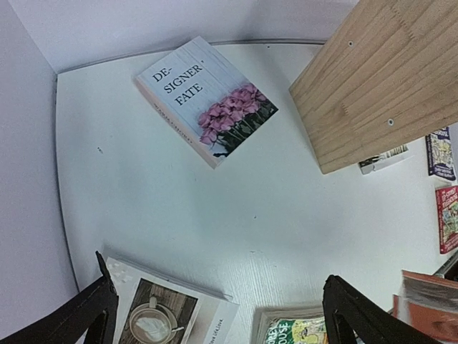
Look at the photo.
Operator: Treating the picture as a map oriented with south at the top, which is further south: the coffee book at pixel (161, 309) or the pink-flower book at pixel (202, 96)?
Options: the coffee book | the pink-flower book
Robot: the pink-flower book
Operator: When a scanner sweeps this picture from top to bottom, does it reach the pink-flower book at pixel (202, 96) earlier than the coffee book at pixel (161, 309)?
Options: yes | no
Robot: yes
